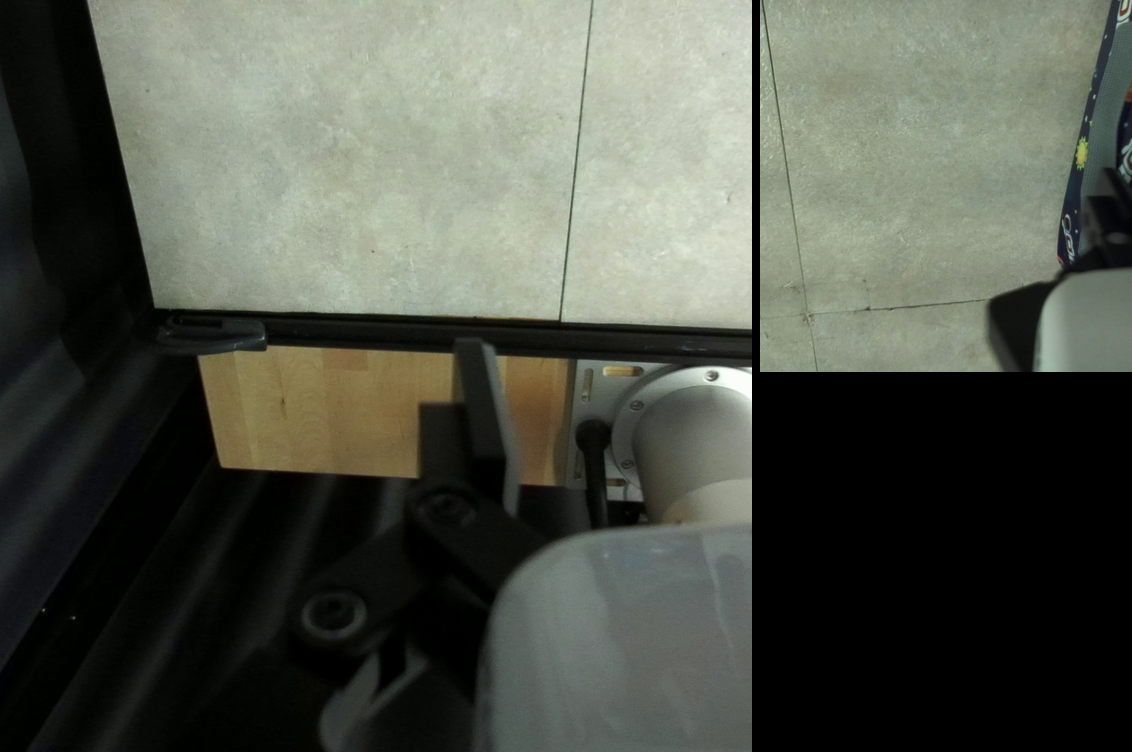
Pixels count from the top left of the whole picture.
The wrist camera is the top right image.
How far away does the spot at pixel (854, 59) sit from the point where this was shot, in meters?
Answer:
0.206
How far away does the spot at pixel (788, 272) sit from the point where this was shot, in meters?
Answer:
0.257
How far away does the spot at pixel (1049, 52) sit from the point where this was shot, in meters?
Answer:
0.215
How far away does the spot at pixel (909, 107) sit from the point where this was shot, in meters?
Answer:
0.220
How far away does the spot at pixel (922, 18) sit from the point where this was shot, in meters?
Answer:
0.201
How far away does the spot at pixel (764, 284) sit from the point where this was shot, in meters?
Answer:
0.259
